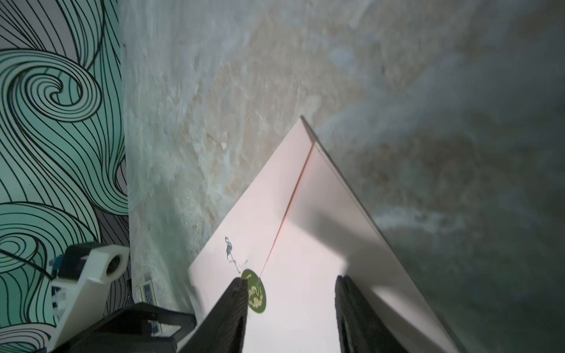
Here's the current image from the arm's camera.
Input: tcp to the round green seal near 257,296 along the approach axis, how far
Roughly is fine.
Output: 3 cm
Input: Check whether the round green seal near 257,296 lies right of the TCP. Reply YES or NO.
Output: NO
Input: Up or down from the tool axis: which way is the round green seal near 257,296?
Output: down
